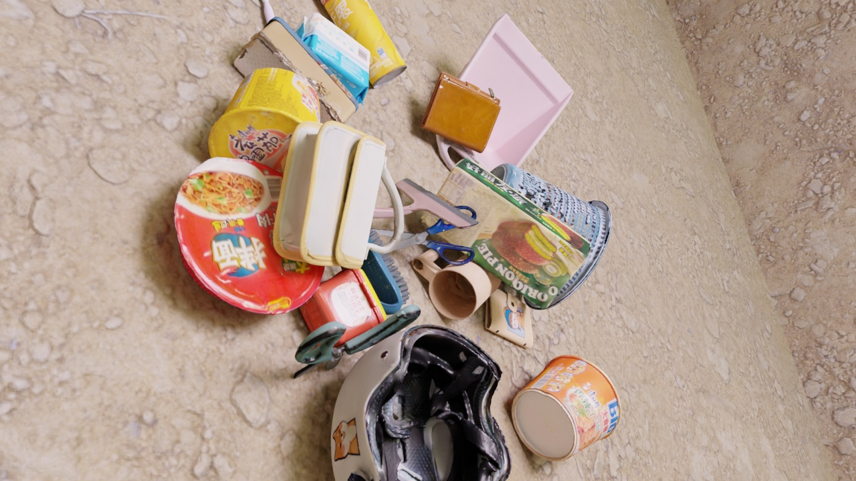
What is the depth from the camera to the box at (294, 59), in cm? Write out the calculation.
Opposite edges: (253, 34), (342, 122)
True size across the view ≈ 17.6 cm
Apparent size = √((342 - 253)² + (122 - 34)²) = 125 px
Focal length ≈ 610 px
Distance from the camera = focal length × true size / apparent size = 610 × 17.6 / 125 = 85.9 cm
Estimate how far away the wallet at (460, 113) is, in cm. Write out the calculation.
Opposite edges: (430, 98), (494, 126)
True size across the view ≈ 12.4 cm
Apparent size = √((494 - 430)² + (126 - 98)²) = 70 px
Distance from the camera = focal length × true size / apparent size = 610 × 12.4 / 70 = 108.1 cm
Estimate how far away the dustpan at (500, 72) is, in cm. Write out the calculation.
Opposite edges: (538, 51), (449, 169)
True size across the view ≈ 27.9 cm
Apparent size = √((538 - 449)² + (169 - 51)²) = 148 px
Distance from the camera = focal length × true size / apparent size = 610 × 27.9 / 148 = 115.0 cm
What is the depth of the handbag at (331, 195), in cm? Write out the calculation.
Opposite edges: (333, 120), (333, 266)
True size across the view ≈ 17.4 cm
Apparent size = 266 - 120 = 146 px
Distance from the camera = focal length × true size / apparent size = 610 × 17.4 / 146 = 72.7 cm
